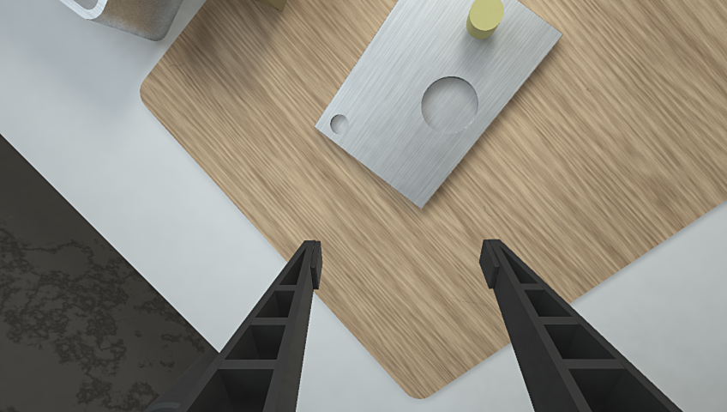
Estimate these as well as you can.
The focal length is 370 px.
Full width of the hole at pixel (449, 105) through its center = 4 centimetres
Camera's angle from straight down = 15°
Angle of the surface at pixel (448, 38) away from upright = 90°
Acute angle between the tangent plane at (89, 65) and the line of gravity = 90°
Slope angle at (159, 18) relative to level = 90°
